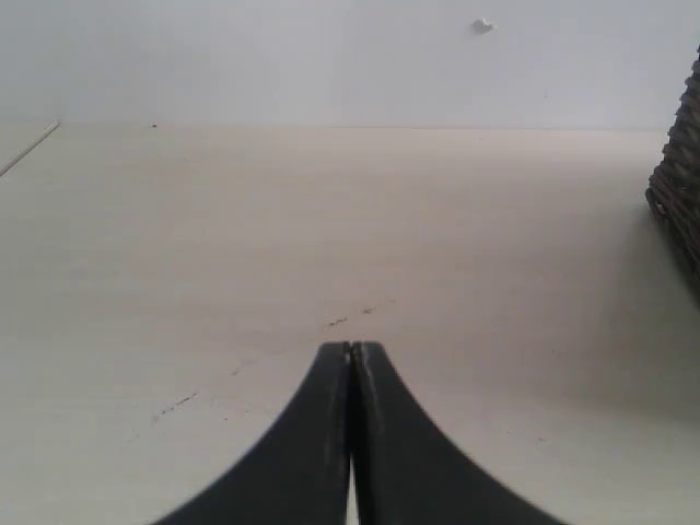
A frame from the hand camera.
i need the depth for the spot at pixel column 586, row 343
370 mm

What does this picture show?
It shows a dark gripper over a nearly empty, pale surface with some scuff marks, and part of a dark, textured object at the right.

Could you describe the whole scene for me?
A pale, mostly empty surface stretches out in front of a plain light wall, with a few dark scuff marks on it. A dark, woven-looking object is partly visible at the right edge. The dark fingers of a gripper reach in from the bottom.

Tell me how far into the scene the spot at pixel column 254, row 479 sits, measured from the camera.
67 mm

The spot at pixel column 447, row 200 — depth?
532 mm

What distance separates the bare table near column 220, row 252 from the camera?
456 mm

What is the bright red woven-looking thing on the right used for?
It's dark brown or blackish, not bright red.

